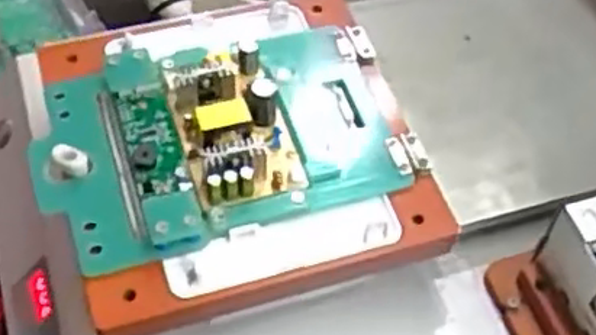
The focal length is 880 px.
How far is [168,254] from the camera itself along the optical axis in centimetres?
45.0

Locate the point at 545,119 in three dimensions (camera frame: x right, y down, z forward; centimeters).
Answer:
(15.7, -3.0, 55.7)

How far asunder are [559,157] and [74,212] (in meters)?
0.289

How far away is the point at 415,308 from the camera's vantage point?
0.512 metres

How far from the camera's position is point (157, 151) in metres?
0.483

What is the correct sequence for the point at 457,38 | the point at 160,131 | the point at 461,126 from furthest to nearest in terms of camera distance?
the point at 457,38 → the point at 461,126 → the point at 160,131

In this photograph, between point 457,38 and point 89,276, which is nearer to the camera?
point 89,276

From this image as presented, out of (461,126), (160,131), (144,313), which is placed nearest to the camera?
(144,313)

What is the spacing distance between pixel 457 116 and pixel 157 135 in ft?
0.670

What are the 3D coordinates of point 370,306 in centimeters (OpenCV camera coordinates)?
(4.2, 8.2, 51.5)

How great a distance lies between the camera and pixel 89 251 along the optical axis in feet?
1.481

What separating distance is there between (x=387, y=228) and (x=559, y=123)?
156mm

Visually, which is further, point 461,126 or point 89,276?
point 461,126

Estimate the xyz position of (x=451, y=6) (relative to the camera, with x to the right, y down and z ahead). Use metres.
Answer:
(0.113, -0.119, 0.647)

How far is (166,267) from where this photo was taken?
17.66 inches

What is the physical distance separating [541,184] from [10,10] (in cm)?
64.3

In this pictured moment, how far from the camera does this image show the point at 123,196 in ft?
1.551

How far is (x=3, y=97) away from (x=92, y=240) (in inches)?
8.29

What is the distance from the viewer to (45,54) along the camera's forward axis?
0.533m

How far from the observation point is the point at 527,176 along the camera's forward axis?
0.539 meters

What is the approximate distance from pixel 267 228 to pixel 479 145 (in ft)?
0.554

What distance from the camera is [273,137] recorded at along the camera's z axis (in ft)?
1.602

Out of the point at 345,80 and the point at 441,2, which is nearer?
the point at 345,80
